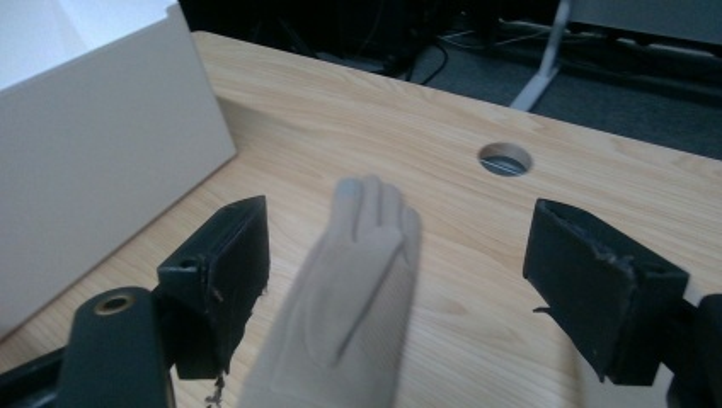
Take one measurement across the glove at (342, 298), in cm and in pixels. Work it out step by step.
Physical size: about 8.6 cm
Endpoints: (291, 289), (408, 310)
Size in the image = sqrt((408 - 291)^2 + (310 - 289)^2) = 119 px
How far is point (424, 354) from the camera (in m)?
0.23
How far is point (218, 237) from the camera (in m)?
0.07
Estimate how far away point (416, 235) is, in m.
0.30
